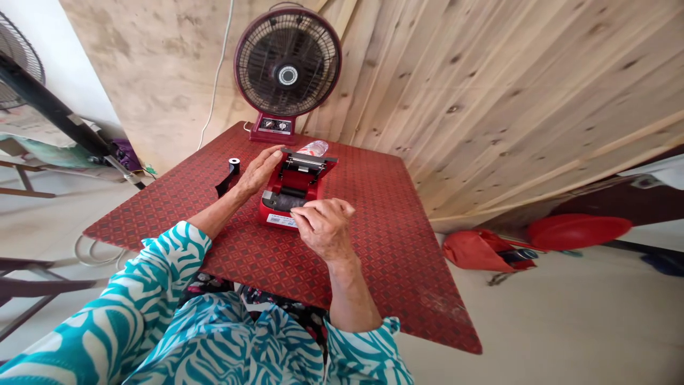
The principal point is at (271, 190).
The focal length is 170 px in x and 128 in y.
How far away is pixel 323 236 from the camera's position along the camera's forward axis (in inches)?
9.42

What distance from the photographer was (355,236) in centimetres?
39.7

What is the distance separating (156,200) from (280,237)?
0.305 m

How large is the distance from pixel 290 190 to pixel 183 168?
1.034 feet

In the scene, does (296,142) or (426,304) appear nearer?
(426,304)

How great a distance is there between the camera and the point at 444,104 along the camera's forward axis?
685 mm

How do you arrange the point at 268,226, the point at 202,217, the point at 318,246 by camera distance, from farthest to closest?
the point at 268,226 > the point at 202,217 > the point at 318,246

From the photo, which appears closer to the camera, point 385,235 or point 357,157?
point 385,235

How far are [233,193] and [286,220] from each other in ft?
0.400

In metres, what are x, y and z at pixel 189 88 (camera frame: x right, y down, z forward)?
(-0.377, -0.621, 0.788)

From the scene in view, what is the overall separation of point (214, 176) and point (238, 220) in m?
0.189

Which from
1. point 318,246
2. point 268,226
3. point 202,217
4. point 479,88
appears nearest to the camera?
point 318,246

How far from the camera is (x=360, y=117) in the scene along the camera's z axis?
0.765 metres

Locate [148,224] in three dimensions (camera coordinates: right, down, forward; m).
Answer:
(-0.250, 0.090, 0.349)

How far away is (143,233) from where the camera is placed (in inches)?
13.09

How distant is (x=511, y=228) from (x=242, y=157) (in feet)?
8.396

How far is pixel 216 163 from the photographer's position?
1.704ft

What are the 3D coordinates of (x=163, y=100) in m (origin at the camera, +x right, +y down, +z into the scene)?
(-0.543, -0.596, 0.857)

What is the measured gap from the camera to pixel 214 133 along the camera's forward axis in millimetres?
929

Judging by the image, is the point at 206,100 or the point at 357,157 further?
the point at 206,100

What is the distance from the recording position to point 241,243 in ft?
1.129

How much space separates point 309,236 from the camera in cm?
25.7

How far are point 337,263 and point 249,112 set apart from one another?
0.964 metres
